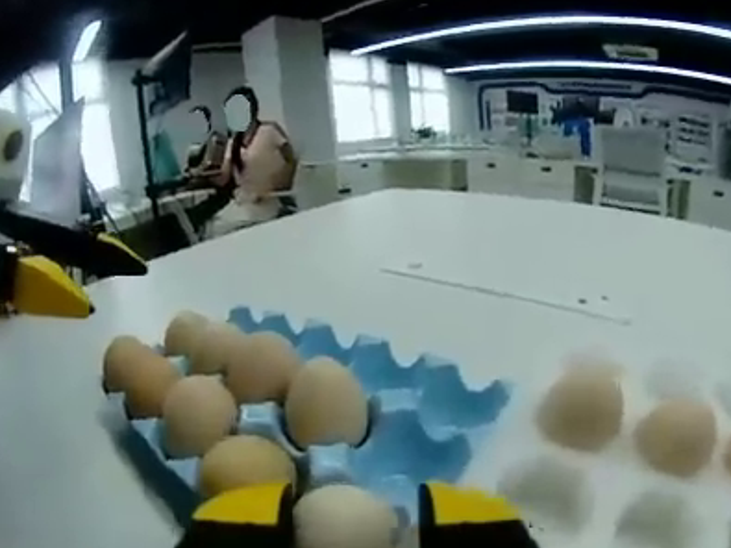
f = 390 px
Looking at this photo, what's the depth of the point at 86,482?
169mm
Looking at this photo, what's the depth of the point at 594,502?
112mm
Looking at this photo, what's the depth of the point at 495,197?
915mm
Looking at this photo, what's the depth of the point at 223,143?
2632mm
